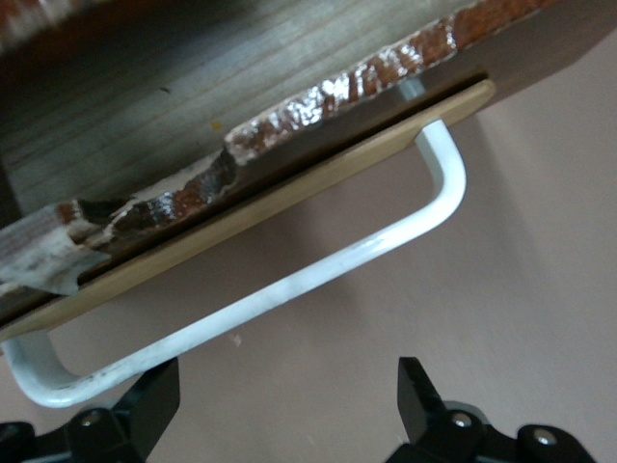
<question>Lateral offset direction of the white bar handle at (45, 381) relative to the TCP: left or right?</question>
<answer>left</answer>
